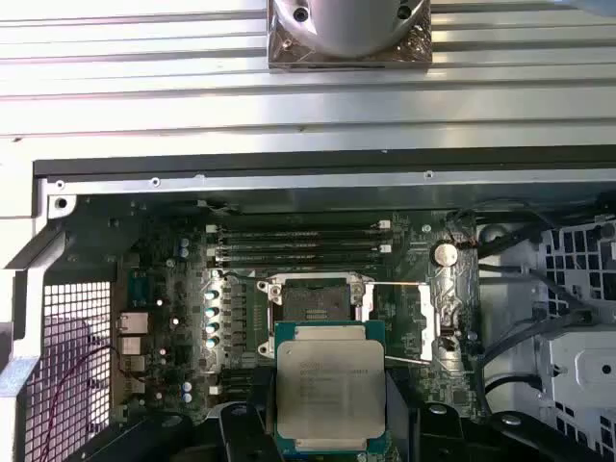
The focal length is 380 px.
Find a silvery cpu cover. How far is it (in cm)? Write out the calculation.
Pixel: (311, 33)
Endpoints: (269, 34), (430, 34)
Apparent size = 430 - 269 = 161 px
True size ~ 15.4 cm
Distance from the camera = focal length * true size / apparent size = 380 * 15.4 / 161 = 36.3 cm
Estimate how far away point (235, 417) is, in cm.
10.7
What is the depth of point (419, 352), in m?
0.329
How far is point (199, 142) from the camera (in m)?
0.366
